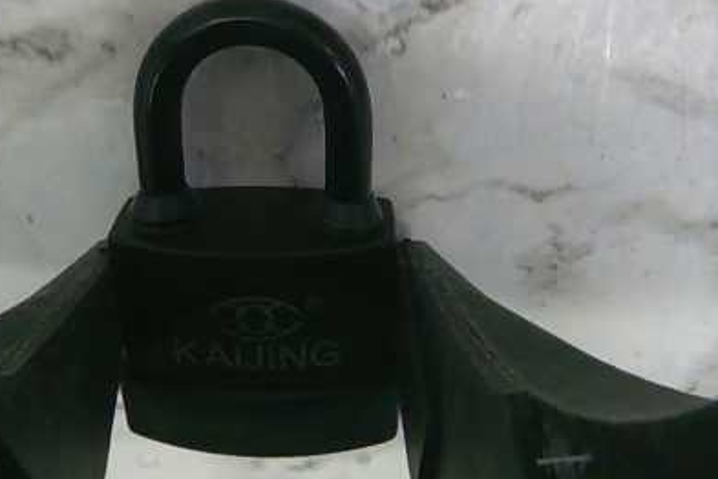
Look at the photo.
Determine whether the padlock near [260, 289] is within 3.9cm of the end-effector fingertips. yes
